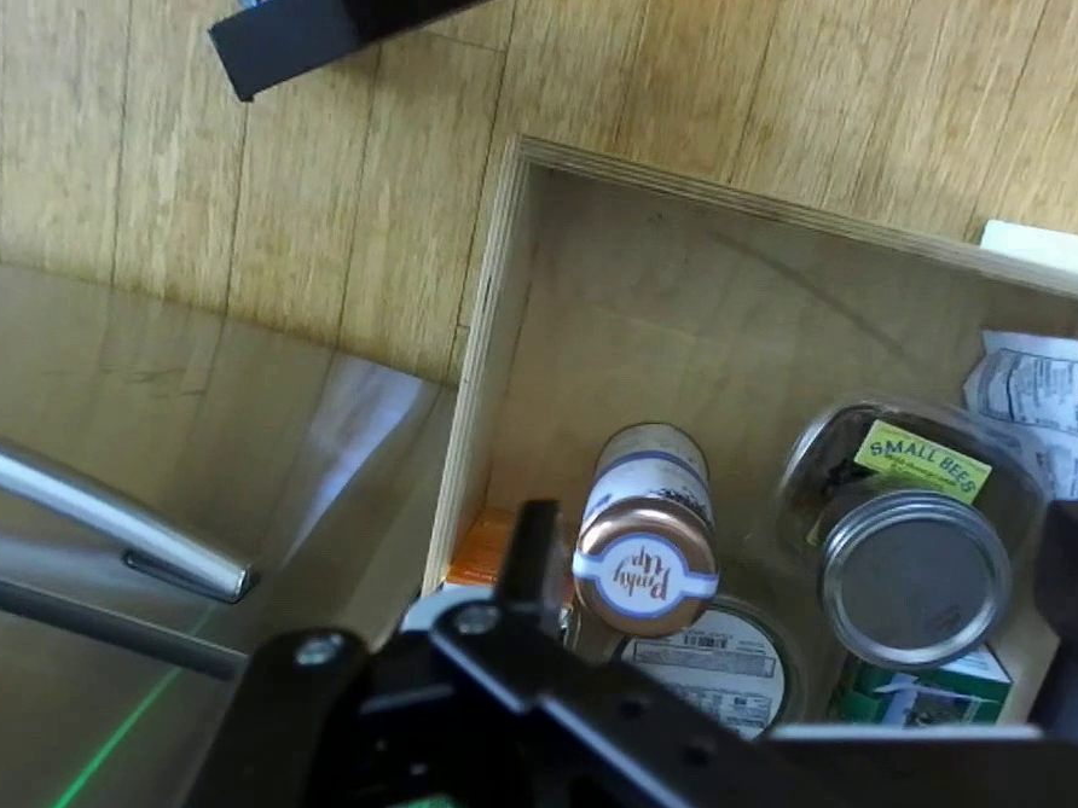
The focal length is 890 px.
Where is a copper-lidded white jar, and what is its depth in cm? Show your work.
Position in the image: (645, 561)
Edge pixels: (577, 538), (712, 523)
Size in pixels = sqrt((712 - 577)^2 + (538 - 523)^2) = 136 px
Physical size ≈ 6.3 cm
Distance from the camera = focal length * physical size / size in pixels = 890 * 6.3 / 136 = 41.2 cm
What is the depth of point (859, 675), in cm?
48.8
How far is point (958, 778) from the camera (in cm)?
9.0
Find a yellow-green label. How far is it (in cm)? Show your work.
Position in the image: (908, 458)
Edge pixels: (864, 441), (980, 487)
Size in pixels = sqrt((980 - 864)^2 + (487 - 441)^2) = 125 px
Physical size ≈ 6.6 cm
Distance from the camera = focal length * physical size / size in pixels = 890 * 6.6 / 125 = 47.0 cm
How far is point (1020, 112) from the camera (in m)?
0.961
